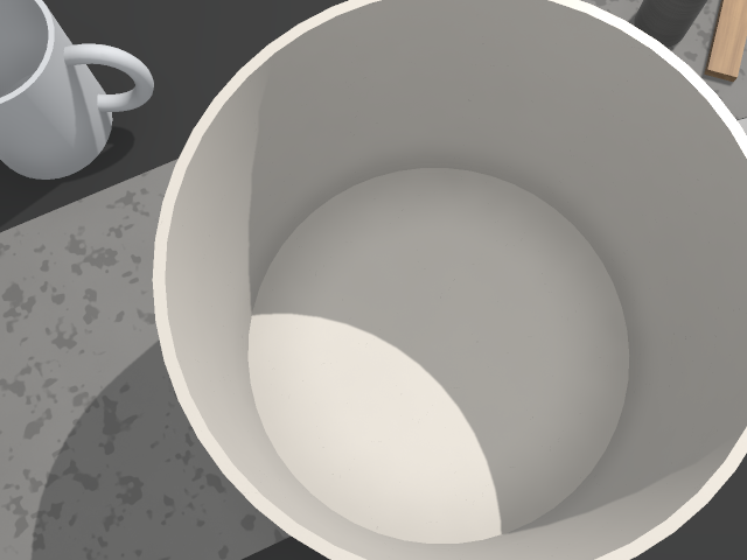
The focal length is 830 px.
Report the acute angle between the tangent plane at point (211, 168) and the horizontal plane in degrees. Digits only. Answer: 89
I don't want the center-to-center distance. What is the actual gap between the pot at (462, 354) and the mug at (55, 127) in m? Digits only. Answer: 0.099
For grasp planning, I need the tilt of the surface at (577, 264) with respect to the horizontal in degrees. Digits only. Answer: 0
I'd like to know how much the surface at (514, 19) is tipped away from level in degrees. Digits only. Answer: 89
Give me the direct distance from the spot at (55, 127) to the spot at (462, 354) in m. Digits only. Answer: 0.249
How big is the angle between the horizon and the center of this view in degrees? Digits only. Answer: 75
